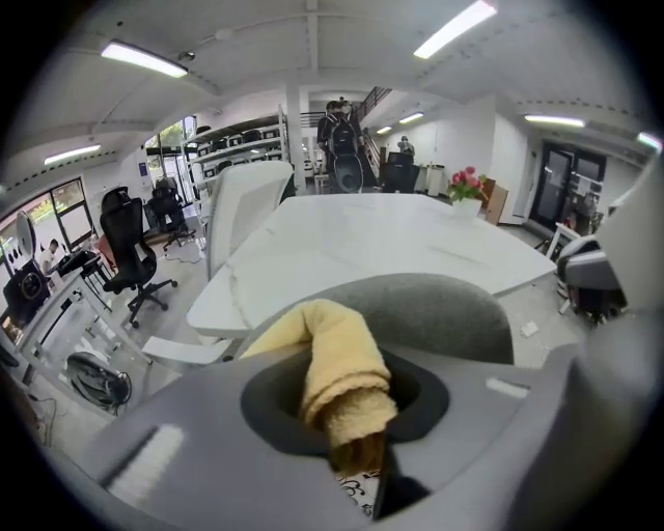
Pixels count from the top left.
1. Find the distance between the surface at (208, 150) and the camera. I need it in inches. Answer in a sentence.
The surface at (208, 150) sits 77.6 in from the camera.
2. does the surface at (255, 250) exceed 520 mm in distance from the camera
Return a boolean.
False
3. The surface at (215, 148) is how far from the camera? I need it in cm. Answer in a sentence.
The surface at (215, 148) has a depth from the camera of 197.6 cm.
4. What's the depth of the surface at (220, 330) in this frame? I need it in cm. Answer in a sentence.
The surface at (220, 330) lies at roughly 12.3 cm from the camera.
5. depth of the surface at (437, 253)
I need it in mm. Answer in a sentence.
Seen from the camera, the surface at (437, 253) lies at a depth of 230 mm.
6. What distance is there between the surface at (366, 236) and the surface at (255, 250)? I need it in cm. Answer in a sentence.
distance from the surface at (366, 236) to the surface at (255, 250) is roughly 20.3 cm
